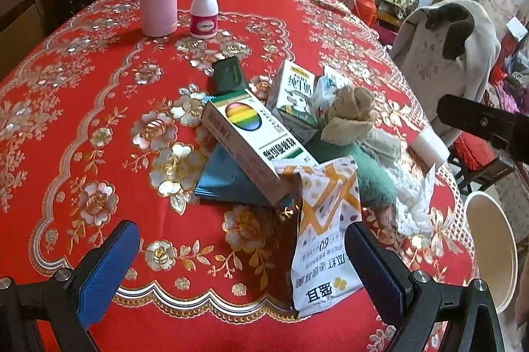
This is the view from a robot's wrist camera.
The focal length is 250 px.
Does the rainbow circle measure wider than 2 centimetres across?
Yes
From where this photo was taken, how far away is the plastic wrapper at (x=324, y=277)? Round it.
Approximately 17 centimetres
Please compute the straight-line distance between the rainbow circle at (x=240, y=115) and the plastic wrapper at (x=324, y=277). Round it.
Approximately 15 centimetres
